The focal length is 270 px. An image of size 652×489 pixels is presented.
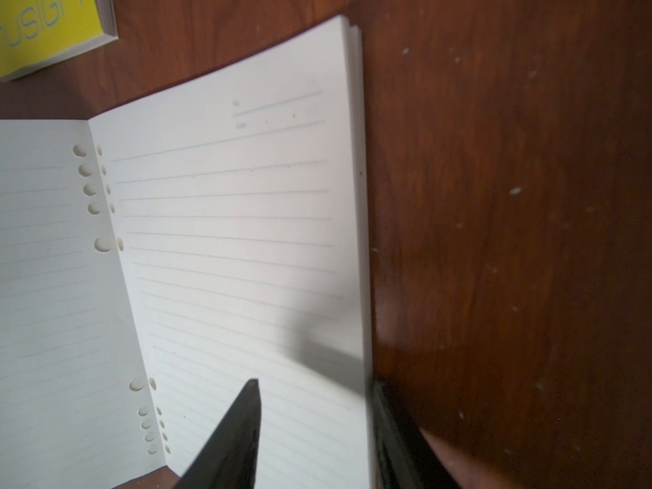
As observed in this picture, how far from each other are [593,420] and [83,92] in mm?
231

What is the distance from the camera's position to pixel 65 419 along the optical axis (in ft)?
0.503

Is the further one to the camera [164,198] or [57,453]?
[57,453]

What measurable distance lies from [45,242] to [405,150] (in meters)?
0.182

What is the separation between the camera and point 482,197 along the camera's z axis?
6.7 cm

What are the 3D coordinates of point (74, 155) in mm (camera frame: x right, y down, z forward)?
(-132, -44, 142)

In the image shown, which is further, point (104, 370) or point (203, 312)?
point (104, 370)

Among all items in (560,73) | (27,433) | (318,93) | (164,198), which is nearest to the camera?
(560,73)

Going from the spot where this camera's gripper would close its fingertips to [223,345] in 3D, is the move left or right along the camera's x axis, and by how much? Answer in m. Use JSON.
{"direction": "left", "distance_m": 0.048}

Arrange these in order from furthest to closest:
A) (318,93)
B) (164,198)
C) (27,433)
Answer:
(27,433) > (164,198) > (318,93)

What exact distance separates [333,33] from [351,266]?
0.061 m

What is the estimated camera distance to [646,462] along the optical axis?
6.4cm

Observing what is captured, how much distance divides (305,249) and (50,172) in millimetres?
144

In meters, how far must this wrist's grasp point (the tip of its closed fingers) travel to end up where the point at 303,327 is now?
0.024

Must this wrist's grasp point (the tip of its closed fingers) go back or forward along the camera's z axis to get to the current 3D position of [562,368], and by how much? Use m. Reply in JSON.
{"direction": "back", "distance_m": 0.028}

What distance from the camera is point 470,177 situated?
0.067 metres

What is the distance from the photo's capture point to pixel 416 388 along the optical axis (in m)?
0.087

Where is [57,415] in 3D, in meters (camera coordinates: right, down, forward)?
(-0.149, 0.089, 0.151)

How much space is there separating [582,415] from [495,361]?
21 mm

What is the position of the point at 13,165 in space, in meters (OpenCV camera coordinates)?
(-0.150, -0.035, 0.129)

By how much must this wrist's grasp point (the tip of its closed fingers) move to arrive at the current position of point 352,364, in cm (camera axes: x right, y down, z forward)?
(1.0, -1.1, 0.1)

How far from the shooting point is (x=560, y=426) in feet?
0.231

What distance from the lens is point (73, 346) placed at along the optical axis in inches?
6.02

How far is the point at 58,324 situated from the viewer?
0.147 m

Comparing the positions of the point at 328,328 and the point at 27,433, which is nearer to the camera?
the point at 328,328

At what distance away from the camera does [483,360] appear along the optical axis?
0.248ft

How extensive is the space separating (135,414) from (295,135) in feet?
0.655
